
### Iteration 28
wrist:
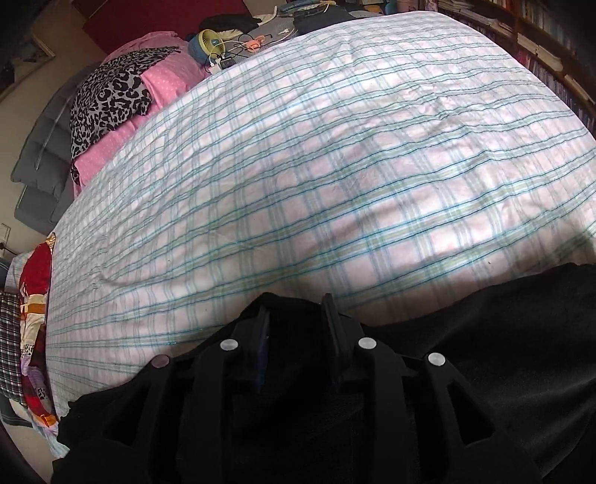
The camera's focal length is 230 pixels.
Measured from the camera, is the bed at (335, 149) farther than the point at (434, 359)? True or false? True
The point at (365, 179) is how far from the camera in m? About 0.19 m
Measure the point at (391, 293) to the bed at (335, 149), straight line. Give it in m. About 0.14 m

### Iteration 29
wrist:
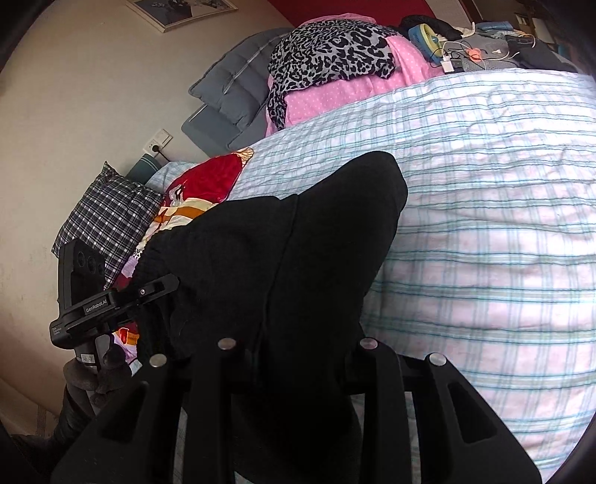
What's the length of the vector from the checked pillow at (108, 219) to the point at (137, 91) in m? About 0.89 m
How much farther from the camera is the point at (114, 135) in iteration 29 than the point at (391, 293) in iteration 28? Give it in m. 0.66 m
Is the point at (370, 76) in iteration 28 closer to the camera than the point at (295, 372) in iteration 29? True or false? False
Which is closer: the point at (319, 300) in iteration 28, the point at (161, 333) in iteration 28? The point at (319, 300) in iteration 28
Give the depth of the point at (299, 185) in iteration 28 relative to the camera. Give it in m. About 0.21 m
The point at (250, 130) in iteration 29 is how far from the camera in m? About 1.15 m
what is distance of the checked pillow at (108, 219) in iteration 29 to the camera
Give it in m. About 0.60 m
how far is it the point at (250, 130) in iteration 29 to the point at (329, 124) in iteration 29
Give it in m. About 0.85 m
